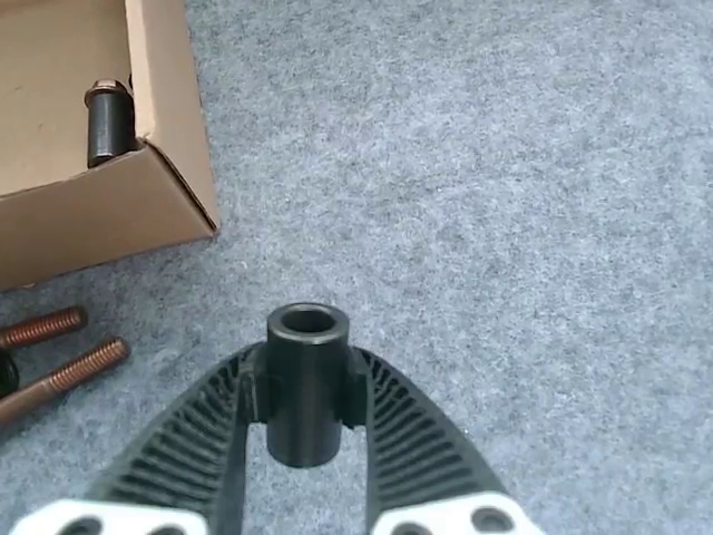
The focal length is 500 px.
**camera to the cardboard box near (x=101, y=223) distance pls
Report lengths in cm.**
17.3

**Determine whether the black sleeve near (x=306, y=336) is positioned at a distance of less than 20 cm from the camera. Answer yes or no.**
yes

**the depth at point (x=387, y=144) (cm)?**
21.1

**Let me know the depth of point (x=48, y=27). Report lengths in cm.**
25.8

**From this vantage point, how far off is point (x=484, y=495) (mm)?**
79

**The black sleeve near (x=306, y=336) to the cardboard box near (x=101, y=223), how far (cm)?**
10.4

